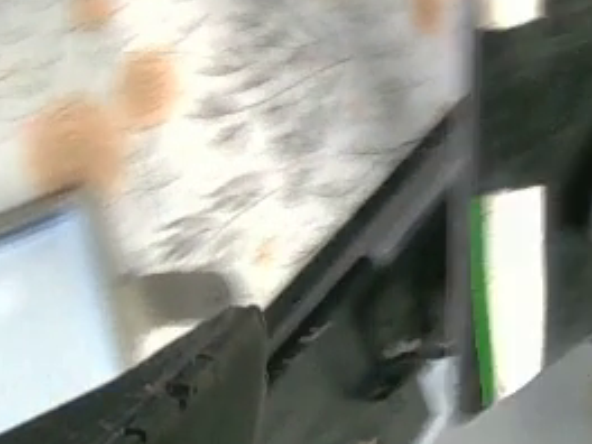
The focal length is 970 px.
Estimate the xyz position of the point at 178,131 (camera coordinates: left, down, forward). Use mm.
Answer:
(44, -36, 390)

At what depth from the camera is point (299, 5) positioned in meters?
0.45

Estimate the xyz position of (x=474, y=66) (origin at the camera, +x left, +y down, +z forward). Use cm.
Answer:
(-2.9, -2.5, 15.4)

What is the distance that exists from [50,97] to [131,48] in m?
0.04

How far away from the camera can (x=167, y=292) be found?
0.39 meters

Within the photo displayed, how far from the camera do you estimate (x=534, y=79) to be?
164 mm

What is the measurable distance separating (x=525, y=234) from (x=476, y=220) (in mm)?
15

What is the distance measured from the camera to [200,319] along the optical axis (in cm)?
40.4

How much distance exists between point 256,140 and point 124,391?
1.058 ft

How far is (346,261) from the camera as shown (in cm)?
48.8

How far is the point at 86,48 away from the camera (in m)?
0.35

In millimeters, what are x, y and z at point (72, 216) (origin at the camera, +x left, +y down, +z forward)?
(74, -2, 347)

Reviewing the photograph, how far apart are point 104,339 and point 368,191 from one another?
18.5cm

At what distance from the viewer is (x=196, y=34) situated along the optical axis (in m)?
0.40

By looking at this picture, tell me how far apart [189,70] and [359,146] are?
5.03 inches

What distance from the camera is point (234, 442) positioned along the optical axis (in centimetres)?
13.4

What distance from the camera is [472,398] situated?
0.18 m
